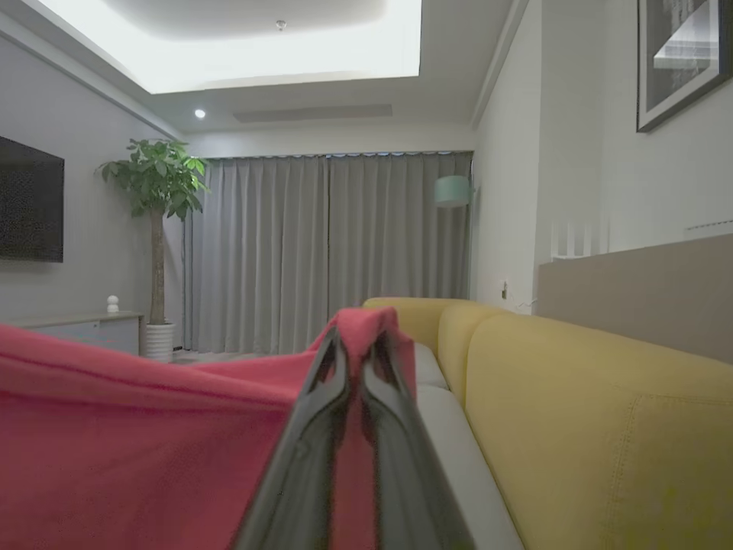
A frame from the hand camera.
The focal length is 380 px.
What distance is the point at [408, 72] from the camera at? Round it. 289 centimetres
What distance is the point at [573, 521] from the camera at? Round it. 50 centimetres
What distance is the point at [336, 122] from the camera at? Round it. 375 centimetres
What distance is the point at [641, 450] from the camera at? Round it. 45 centimetres
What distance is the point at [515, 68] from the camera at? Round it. 221 centimetres
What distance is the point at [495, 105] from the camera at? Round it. 277 centimetres
